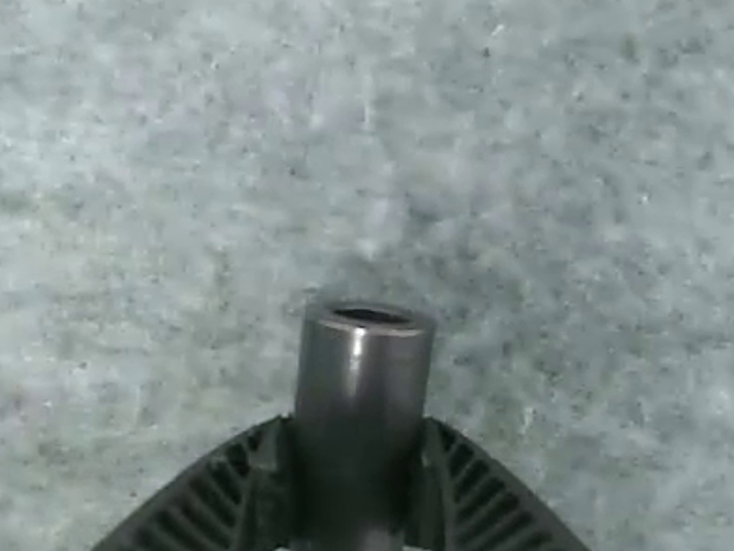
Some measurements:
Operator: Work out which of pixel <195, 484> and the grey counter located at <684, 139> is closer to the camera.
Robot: It's pixel <195, 484>.
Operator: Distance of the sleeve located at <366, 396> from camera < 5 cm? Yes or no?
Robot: no
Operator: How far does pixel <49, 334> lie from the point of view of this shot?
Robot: Roughly 15.0 cm.
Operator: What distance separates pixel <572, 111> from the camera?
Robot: Its depth is about 15.6 cm.
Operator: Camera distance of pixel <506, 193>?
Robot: I'd estimate 15.4 cm.
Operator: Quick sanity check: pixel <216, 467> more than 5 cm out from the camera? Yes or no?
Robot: yes
